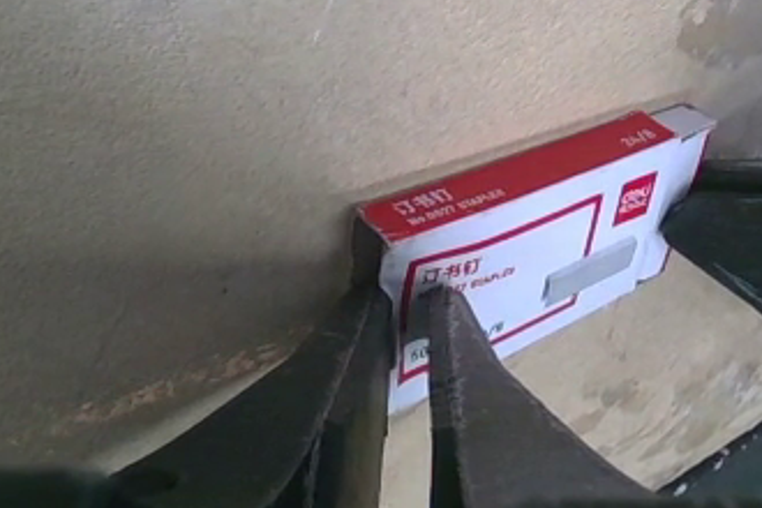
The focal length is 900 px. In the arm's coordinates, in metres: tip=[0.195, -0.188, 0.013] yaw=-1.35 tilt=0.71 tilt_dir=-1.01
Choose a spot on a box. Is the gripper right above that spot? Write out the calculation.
Box: pixel (543, 234)
Spot straight below the gripper: (408, 303)
Gap right in the image ~ 0.027 m
Gap up in the image ~ 0.003 m
Image right, in the arm's axes = (cos(yaw), sin(yaw)) = (cos(-1.35), sin(-1.35)) = (0.219, -0.976)
Image up, in the arm's axes = (-sin(yaw), cos(yaw)) = (0.976, 0.219)
Move = gap right * image right + gap up * image up = 0.027 * (0.219, -0.976) + 0.003 * (0.976, 0.219) = (0.009, -0.026) m
New position = tip + move = (0.195, -0.188) + (0.009, -0.026) = (0.204, -0.214) m
Distance to move = sqrt(0.009**2 + (-0.026)**2) = 0.028 m
Lined up (within 0.02 m)? 0.028 >= 0.02, so no
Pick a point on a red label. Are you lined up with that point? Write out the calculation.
Red label: pixel (460, 195)
Spot straight below the gripper: (408, 303)
Gap right in the image ~ 0.012 m
Gap up in the image ~ 0.017 m
Image right, in the arm's axes = (cos(yaw), sin(yaw)) = (cos(-1.35), sin(-1.35)) = (0.219, -0.976)
Image up, in the arm's axes = (-sin(yaw), cos(yaw)) = (0.976, 0.219)
Move = gap right * image right + gap up * image up = 0.012 * (0.219, -0.976) + 0.017 * (0.976, 0.219) = (0.019, -0.008) m
New position = tip + move = (0.195, -0.188) + (0.019, -0.008) = (0.214, -0.196) m
Distance to move = sqrt(0.019**2 + (-0.008)**2) = 0.021 m
Lined up (within 0.02 m)? 0.021 >= 0.02, so no
